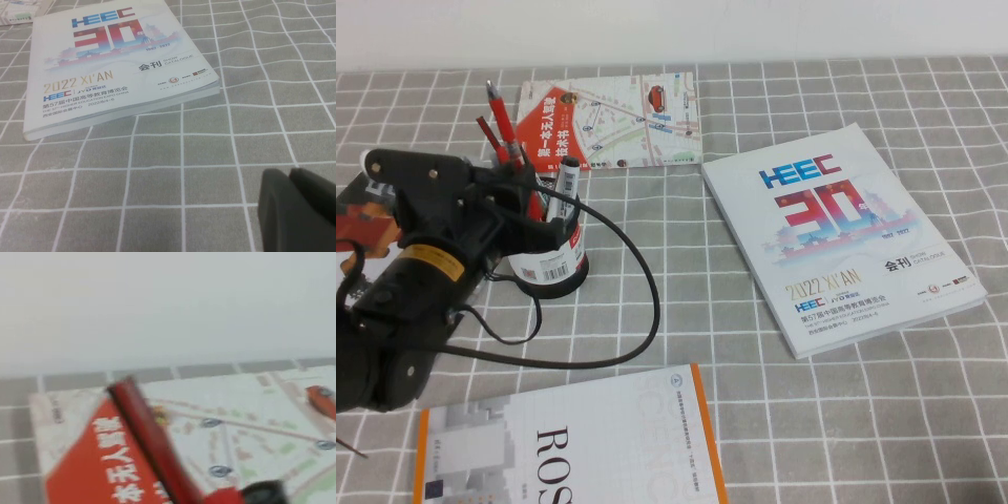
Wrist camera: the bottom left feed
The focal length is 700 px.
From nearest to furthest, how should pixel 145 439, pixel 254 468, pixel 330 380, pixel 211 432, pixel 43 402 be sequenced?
1. pixel 145 439
2. pixel 254 468
3. pixel 211 432
4. pixel 43 402
5. pixel 330 380

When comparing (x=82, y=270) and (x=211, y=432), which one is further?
(x=82, y=270)

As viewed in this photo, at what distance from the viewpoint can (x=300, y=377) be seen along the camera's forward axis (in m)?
0.50

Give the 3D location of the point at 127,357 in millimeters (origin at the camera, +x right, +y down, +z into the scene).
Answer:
(-31, -15, 532)

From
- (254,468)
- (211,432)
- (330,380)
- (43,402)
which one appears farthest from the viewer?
(330,380)

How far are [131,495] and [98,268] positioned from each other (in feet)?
0.62

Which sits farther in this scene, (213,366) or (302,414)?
(213,366)

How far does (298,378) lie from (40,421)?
18.3 centimetres

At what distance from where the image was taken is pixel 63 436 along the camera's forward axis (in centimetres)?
41.9

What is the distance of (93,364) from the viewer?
530 mm

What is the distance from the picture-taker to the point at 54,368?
1.725 feet

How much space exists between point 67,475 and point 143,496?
0.05 meters

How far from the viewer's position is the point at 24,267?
0.49 meters

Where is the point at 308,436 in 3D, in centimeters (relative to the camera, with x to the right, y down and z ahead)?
(8.7, 3.6, 42.2)

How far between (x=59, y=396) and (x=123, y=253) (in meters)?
0.11

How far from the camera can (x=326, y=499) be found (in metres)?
0.37

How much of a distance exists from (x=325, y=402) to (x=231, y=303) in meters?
0.11

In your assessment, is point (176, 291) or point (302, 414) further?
point (176, 291)

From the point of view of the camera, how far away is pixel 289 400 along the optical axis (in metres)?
0.46

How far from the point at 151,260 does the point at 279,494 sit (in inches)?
13.93

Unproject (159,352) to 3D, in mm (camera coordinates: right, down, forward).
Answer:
(-6, -19, 535)

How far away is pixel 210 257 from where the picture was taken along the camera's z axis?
506 millimetres

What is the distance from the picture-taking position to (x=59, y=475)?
1.258 ft
